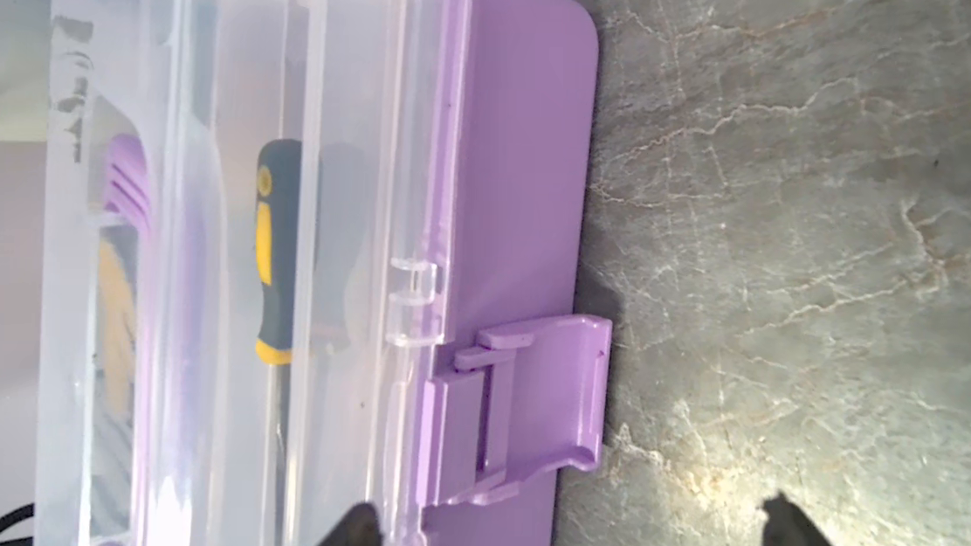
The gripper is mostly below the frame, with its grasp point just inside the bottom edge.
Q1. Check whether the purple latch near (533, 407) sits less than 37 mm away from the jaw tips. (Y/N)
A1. N

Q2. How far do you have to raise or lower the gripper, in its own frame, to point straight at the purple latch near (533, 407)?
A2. down 44 mm

